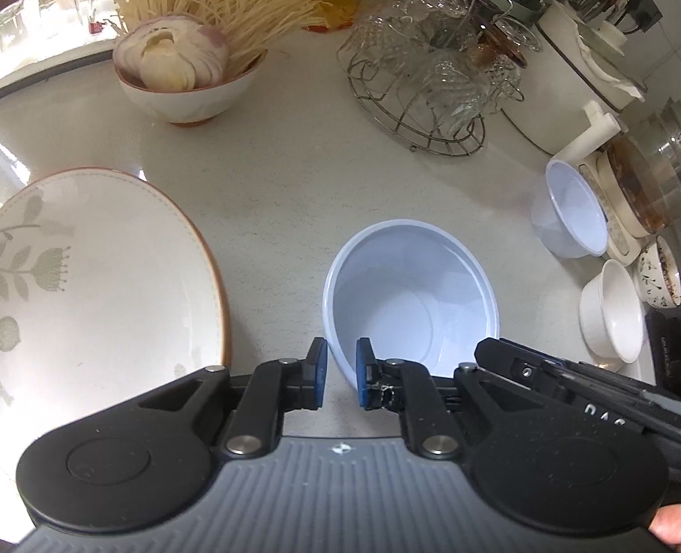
Let me check the distance from the spot at column 442, row 198 to the spot at column 336, row 88. In inches, please. Just the number.
Answer:
6.0
Does the spot at column 428, row 282 fall at a range of less than 4 inches from the camera? Reply YES or NO.
Answer:
NO
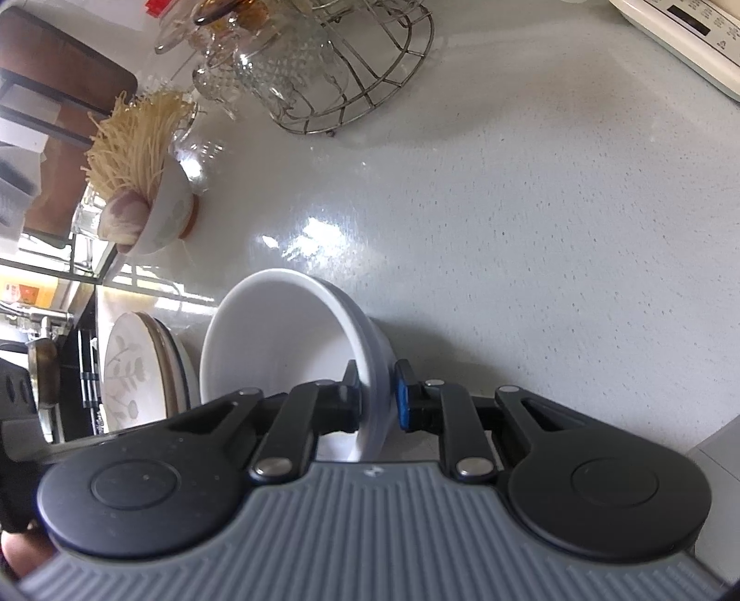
Let me check the distance from the spot at column 268, row 137 to the spot at column 614, row 525. In inches, please. Just the number.
Answer:
13.3
Does the spot at column 614, row 525 fall at a range of less than 3 inches from the camera? Reply YES or NO.
Answer:
YES
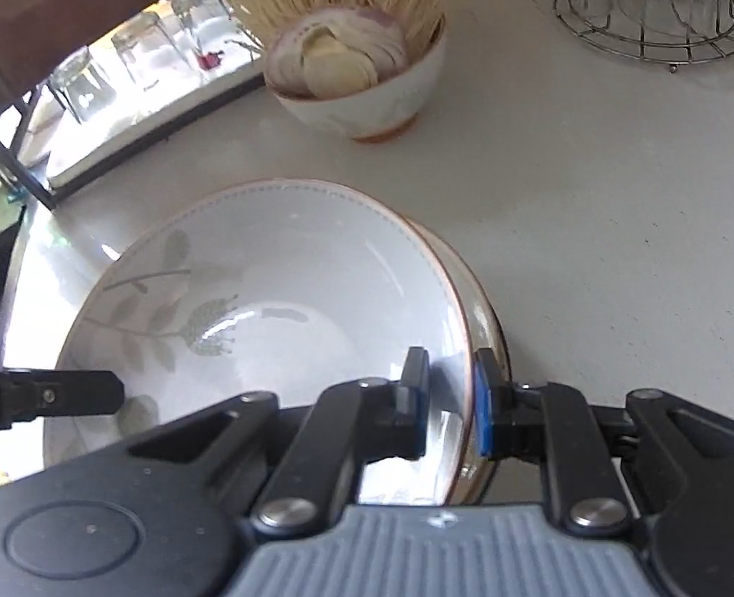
Let me check the distance from the spot at column 124, row 90 to the spot at column 140, row 128. In inches, please. Just the number.
Answer:
2.8
Does the spot at column 124, row 90 fall at a range of less than 9 inches from the camera? Reply YES or NO.
Answer:
NO
